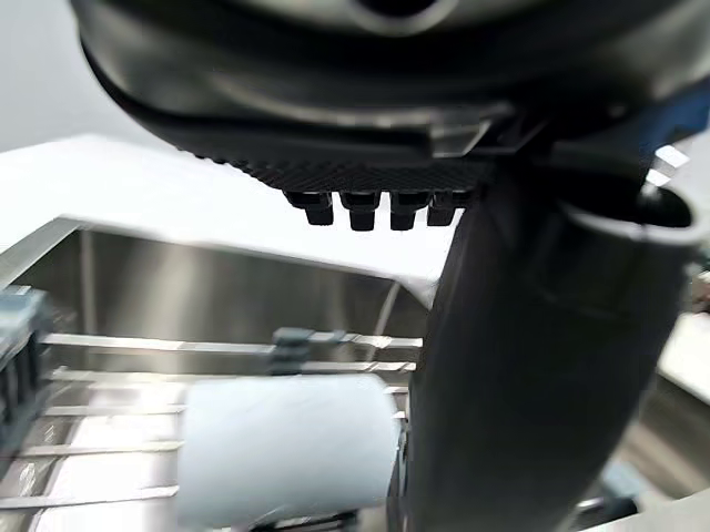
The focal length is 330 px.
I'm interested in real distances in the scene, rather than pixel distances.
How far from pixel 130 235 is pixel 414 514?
1.301ft

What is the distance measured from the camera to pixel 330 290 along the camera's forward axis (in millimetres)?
459

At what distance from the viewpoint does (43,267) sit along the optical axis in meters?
0.28

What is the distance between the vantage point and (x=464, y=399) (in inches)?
2.55

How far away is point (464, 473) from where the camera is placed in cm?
7.0

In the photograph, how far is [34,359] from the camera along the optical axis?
0.21 meters

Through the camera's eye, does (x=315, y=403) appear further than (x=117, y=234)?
No

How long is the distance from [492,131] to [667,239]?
2.7 cm

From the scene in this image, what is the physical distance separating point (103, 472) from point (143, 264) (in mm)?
254

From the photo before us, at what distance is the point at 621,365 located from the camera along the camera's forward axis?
5.0 centimetres

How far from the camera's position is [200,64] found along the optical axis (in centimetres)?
4.2

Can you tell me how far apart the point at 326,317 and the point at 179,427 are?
29.3 centimetres

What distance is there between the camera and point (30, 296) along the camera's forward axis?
228mm

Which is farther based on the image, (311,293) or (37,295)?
(311,293)

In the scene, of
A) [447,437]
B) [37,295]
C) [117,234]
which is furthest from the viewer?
[117,234]

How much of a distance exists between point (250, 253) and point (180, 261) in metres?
0.08

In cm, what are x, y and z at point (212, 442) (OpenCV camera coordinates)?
(-8.3, 8.6, 17.7)

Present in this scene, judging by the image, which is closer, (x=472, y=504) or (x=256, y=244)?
(x=472, y=504)

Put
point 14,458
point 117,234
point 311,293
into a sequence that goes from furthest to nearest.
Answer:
point 311,293 > point 117,234 > point 14,458

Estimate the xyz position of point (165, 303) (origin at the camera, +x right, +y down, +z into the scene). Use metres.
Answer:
(-0.237, 0.025, 0.388)

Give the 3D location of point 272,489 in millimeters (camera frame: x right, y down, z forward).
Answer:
(-50, 106, 171)

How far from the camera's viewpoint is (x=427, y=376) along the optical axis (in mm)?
76

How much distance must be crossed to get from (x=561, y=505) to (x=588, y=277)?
0.05 meters
